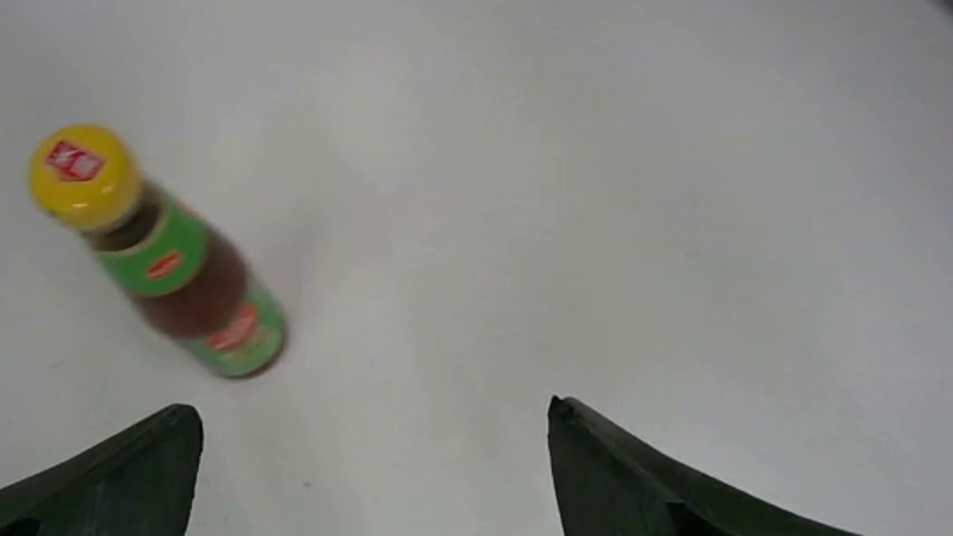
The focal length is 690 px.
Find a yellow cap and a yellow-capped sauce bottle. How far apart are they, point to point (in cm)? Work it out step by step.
Yellow cap: at (86, 182), depth ≈ 21.2 cm
Yellow-capped sauce bottle: at (187, 278), depth ≈ 26.8 cm
Difference across the image ≈ 3.0 cm
Depth difference = 26.8 − 21.2 = 5.6 cm
Straight-line distance = √(difference across the image² + depth difference²) = √(3.0² + 5.6²) = 6.4 cm
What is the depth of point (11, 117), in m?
0.45
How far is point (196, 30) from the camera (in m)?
0.46
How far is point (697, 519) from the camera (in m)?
0.08
